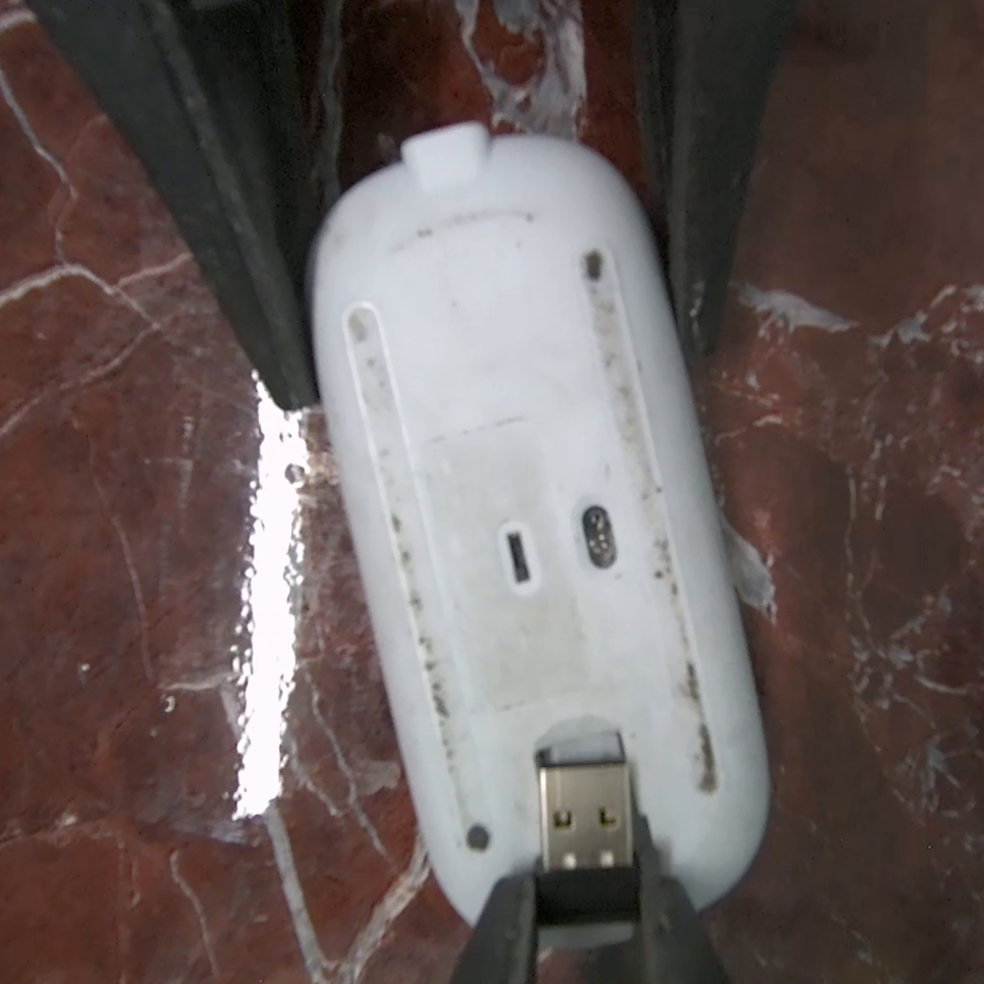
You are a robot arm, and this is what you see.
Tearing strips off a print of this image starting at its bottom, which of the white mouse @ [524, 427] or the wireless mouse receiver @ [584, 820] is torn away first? the wireless mouse receiver
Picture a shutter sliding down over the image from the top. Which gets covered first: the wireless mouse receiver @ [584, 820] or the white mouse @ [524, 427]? the white mouse
